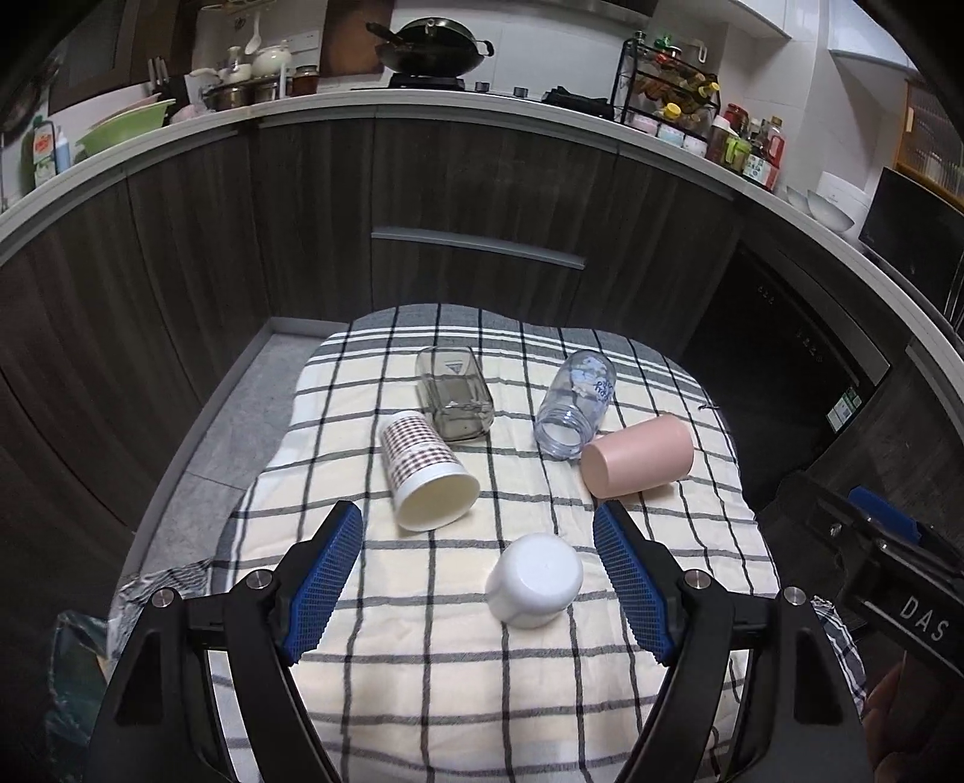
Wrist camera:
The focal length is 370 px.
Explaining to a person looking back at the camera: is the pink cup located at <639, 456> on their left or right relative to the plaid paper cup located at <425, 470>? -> Left.
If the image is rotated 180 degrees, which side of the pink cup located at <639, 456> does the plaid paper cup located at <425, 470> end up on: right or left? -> Right.
